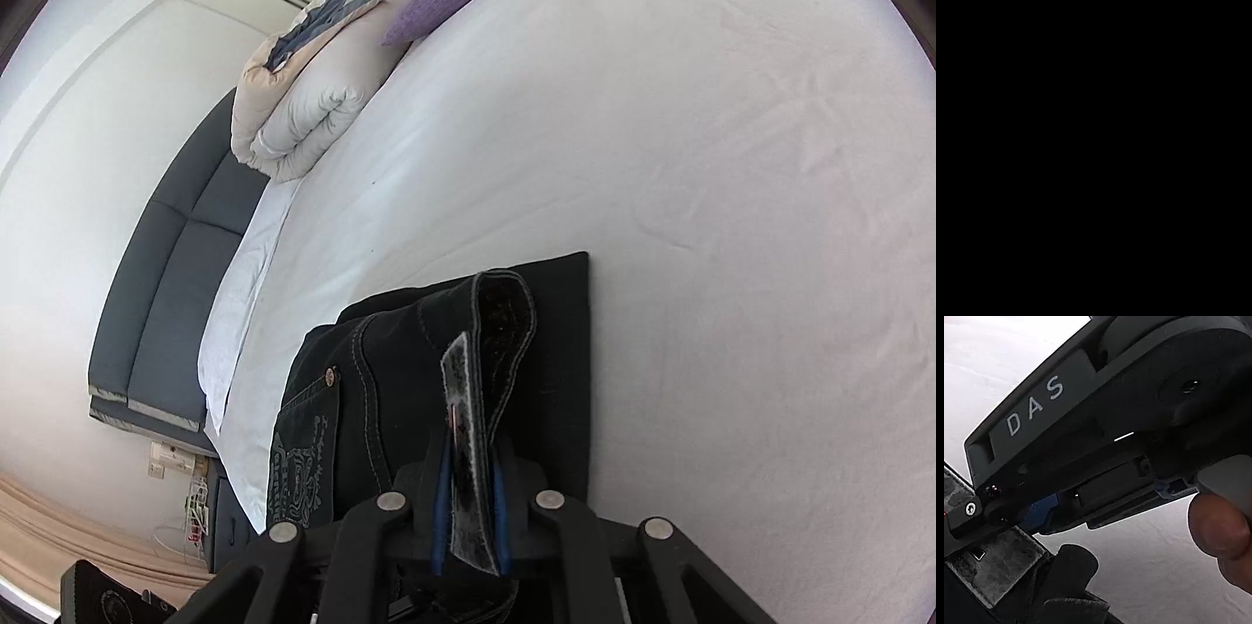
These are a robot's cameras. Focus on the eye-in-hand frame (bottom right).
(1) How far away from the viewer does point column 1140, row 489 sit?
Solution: 12.9 centimetres.
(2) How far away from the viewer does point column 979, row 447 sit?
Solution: 10.5 centimetres.
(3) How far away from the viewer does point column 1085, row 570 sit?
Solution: 14.3 centimetres.
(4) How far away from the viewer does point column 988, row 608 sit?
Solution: 13.9 centimetres.
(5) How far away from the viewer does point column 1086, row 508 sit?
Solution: 14.3 centimetres.
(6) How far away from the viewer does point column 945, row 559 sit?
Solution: 15.0 centimetres.
